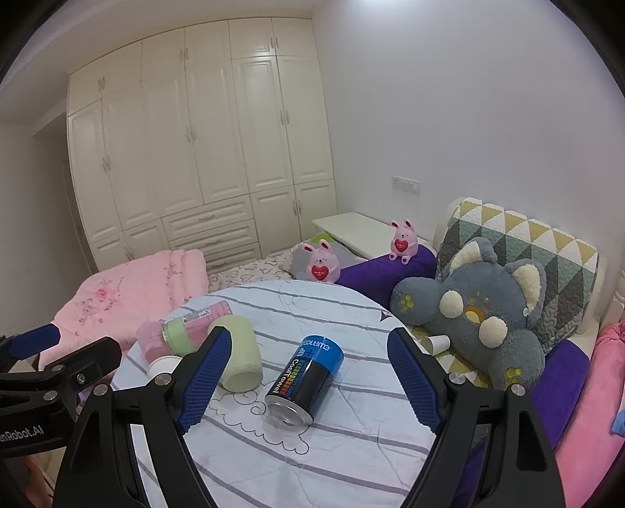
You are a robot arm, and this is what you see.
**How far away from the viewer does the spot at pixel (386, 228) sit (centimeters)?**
Somewhere near 153.5 centimeters.

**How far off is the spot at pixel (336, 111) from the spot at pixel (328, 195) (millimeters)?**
Somewhere around 786 millimeters.

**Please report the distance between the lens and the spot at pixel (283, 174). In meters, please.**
Around 1.967 meters.

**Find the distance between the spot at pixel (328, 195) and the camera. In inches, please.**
It's roughly 85.7 inches from the lens.

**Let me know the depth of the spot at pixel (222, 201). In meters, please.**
It's about 1.863 meters away.

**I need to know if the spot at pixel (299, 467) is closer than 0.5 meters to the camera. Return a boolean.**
true

